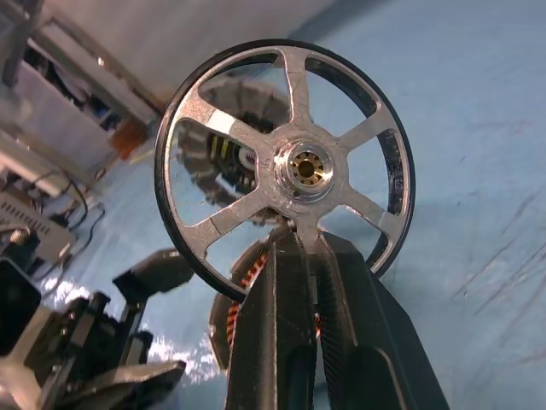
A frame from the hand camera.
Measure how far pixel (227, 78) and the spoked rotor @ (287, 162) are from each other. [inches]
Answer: Looks like 1.5 inches.
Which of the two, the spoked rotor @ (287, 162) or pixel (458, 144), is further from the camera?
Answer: Pixel (458, 144), by depth.
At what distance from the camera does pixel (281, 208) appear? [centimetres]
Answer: Looks like 9.6 centimetres.
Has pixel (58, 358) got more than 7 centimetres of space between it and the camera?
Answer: yes
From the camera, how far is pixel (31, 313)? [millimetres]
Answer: Somewhere near 183 millimetres.
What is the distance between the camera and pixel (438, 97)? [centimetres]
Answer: Looks like 24.8 centimetres.
